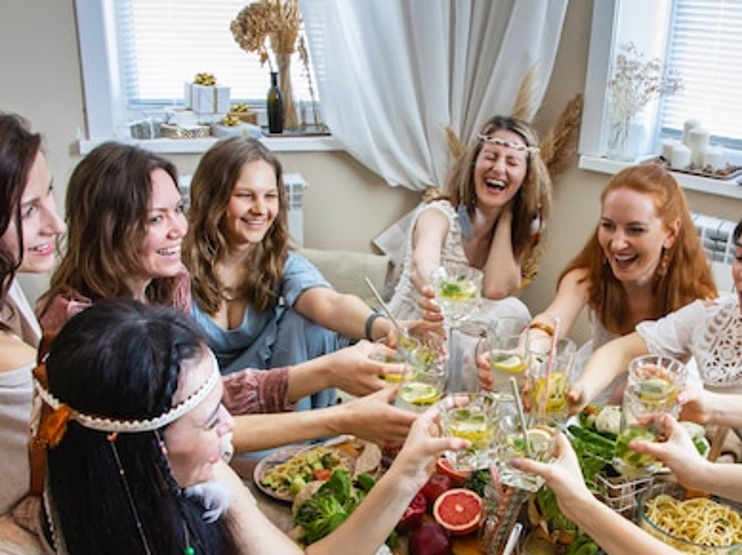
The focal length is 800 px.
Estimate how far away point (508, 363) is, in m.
1.881
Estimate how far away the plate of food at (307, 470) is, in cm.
191.1
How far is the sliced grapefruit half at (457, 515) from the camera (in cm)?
173.9
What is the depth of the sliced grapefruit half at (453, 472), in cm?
184.0
